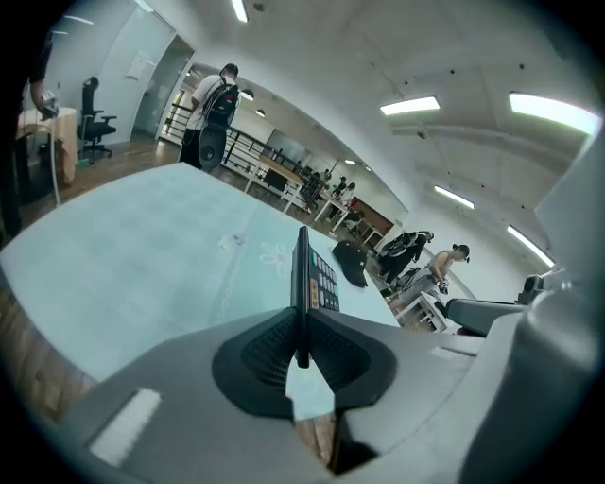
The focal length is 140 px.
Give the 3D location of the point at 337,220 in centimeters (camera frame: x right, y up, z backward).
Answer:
(123.2, 67.4, -493.9)

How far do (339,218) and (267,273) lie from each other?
4.768 metres

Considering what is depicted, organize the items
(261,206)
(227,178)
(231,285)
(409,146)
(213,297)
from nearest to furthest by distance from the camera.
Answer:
(213,297) → (231,285) → (261,206) → (227,178) → (409,146)

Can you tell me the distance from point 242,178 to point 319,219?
8.125 feet

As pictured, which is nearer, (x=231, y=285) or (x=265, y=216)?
(x=231, y=285)

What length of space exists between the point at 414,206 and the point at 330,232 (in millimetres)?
3801

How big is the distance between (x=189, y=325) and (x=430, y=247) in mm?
5996

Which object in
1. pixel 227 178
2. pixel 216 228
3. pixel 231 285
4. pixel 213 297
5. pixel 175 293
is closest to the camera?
pixel 175 293

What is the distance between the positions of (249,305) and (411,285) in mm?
2417

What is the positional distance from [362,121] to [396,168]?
73.34 inches

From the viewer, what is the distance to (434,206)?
402.1cm

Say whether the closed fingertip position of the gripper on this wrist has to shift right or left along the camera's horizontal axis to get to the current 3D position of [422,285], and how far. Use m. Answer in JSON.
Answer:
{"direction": "right", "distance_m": 1.768}

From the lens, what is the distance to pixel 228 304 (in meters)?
0.242

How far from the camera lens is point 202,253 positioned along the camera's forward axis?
0.290 m

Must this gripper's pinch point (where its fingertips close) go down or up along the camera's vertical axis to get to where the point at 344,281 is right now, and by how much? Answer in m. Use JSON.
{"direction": "down", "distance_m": 0.123}

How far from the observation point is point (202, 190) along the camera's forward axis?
481 millimetres

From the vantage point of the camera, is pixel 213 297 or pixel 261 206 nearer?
pixel 213 297

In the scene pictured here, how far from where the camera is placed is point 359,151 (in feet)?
11.459

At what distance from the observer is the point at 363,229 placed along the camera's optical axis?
6100mm

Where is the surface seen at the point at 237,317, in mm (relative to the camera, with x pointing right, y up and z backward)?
(-119, -144, -234)

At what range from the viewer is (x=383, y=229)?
5538mm

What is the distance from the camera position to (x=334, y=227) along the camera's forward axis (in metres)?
4.430

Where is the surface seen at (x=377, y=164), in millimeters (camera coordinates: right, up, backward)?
(2282, 2265, -3746)

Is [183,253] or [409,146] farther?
[409,146]

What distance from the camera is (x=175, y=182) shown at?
0.406 meters

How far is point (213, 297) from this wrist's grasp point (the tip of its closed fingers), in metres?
0.221

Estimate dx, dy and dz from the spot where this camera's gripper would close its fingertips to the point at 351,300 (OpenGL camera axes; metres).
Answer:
(0.174, -0.171, -0.383)
